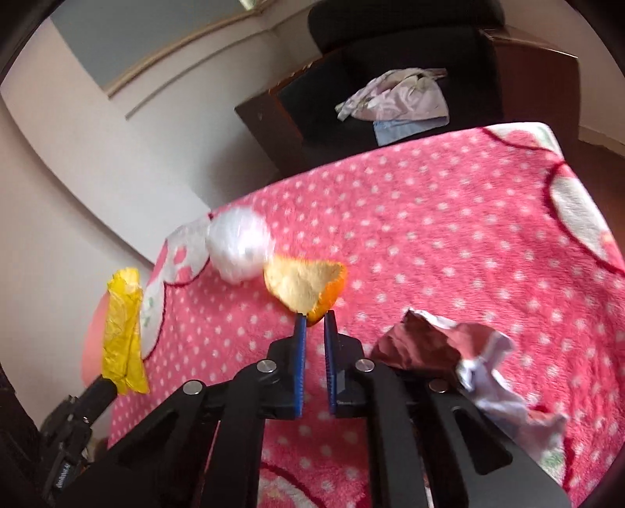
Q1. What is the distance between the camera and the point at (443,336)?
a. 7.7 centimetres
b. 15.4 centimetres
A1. a.

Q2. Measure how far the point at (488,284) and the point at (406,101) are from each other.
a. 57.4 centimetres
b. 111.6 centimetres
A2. a.

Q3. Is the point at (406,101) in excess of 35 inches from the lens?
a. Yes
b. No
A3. b.

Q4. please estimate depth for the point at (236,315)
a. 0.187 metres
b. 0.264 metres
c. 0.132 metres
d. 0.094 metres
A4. a.

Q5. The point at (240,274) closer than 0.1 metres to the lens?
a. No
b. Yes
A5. a.

